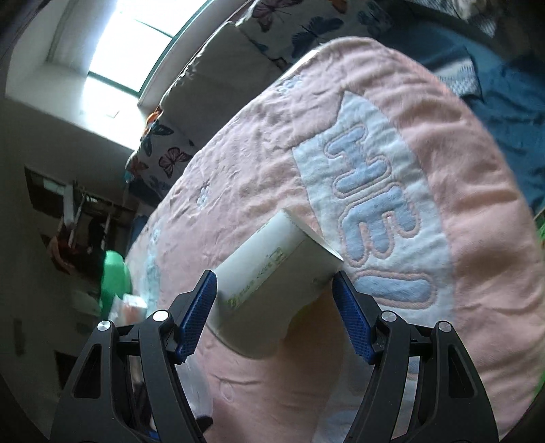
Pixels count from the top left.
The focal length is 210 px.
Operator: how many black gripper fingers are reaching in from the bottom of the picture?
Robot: there are two black gripper fingers.
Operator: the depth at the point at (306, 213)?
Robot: 18.1cm
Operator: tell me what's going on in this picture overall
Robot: a black gripper is around a white object on a pink quilted cover with pale blue patches and raised lettering. behind it are cushions with butterfly patterns and a bright window, and there's something green off to the left. the view is tilted, so the room looks slanted.
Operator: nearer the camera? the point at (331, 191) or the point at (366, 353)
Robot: the point at (366, 353)
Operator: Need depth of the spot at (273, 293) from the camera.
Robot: 11.6cm
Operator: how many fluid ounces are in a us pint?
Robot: 16 us fluid ounces
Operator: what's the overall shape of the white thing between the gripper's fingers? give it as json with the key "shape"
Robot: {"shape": "tapered"}
